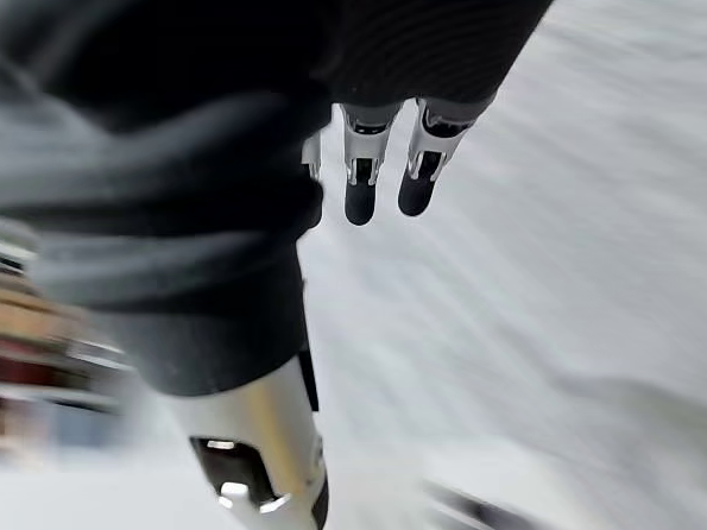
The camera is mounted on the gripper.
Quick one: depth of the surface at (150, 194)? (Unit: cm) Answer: 4.7 cm
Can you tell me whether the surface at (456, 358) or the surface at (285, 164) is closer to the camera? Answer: The surface at (285, 164)
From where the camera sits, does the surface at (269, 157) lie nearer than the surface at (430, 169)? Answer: Yep
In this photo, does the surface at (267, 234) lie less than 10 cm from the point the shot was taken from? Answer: Yep
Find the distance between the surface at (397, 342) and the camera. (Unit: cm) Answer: 69.4 cm
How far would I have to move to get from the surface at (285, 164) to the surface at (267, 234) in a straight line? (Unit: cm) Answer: 1.1 cm
